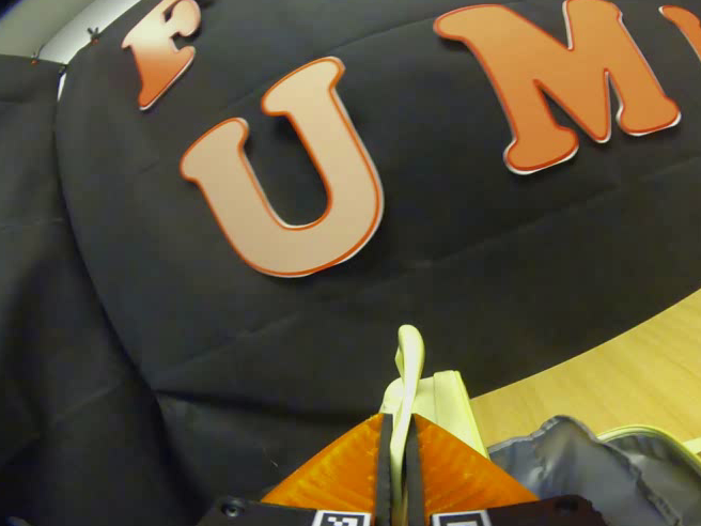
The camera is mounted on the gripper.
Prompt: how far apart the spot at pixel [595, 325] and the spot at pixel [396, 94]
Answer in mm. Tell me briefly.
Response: The distance from the spot at pixel [595, 325] to the spot at pixel [396, 94] is 535mm.

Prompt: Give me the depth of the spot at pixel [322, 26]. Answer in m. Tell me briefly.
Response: The spot at pixel [322, 26] has a depth from the camera of 0.417m.

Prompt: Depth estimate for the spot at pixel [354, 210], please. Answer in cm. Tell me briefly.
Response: Seen from the camera, the spot at pixel [354, 210] lies at a depth of 48.0cm.

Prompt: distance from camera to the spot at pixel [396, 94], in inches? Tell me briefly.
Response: Relative to the camera, the spot at pixel [396, 94] sits at a depth of 16.7in.

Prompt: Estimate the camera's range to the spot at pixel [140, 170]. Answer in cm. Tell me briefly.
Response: The camera is separated from the spot at pixel [140, 170] by 54.7cm.

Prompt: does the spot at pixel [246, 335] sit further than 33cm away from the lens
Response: Yes.

